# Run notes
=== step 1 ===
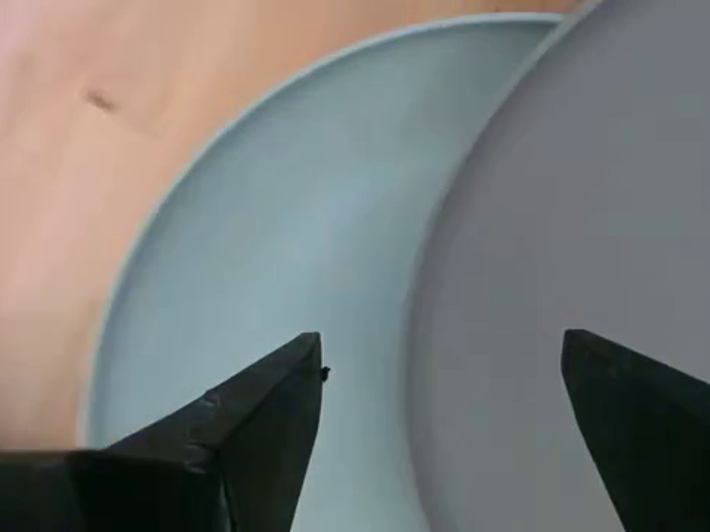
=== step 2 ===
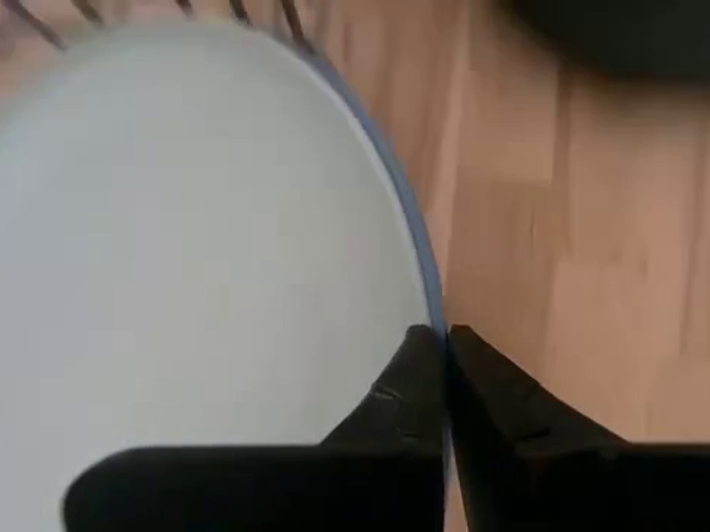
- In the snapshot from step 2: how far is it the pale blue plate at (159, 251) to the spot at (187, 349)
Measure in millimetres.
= 36
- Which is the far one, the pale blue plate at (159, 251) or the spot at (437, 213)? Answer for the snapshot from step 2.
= spot at (437, 213)
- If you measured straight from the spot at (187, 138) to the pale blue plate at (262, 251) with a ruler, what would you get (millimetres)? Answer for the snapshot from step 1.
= 60
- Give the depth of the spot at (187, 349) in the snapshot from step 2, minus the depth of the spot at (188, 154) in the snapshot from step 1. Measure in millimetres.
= -39
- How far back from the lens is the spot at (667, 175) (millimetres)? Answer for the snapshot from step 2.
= 202
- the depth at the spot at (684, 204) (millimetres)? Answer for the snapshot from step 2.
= 199
